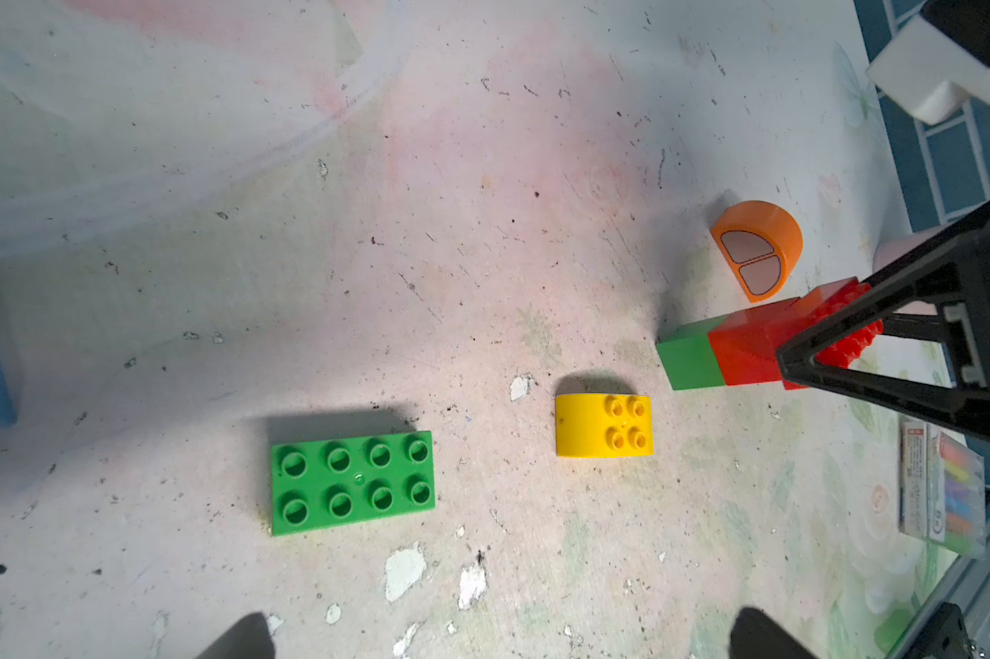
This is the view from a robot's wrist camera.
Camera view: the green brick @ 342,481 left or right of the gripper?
left

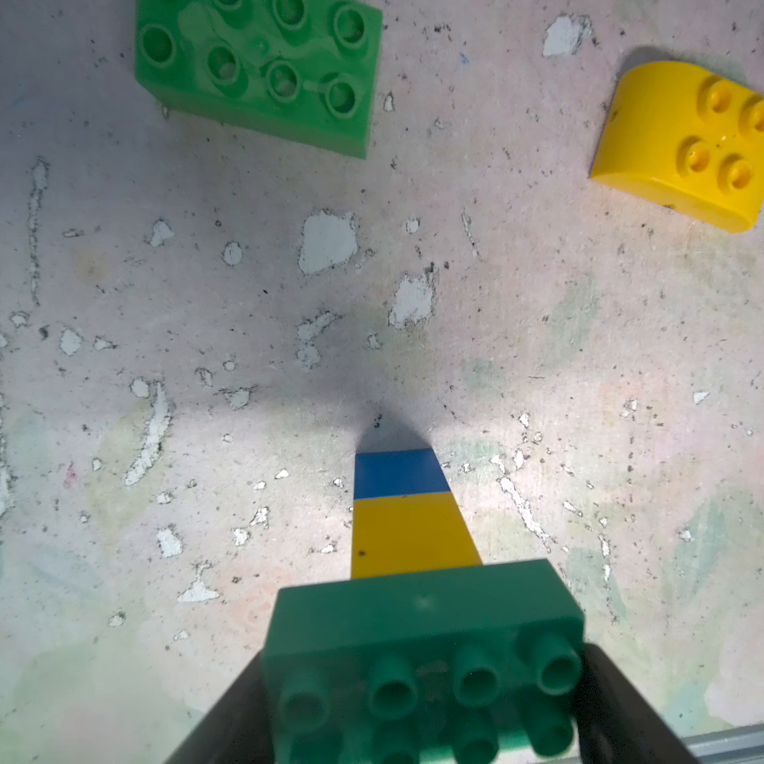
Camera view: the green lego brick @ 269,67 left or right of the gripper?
left

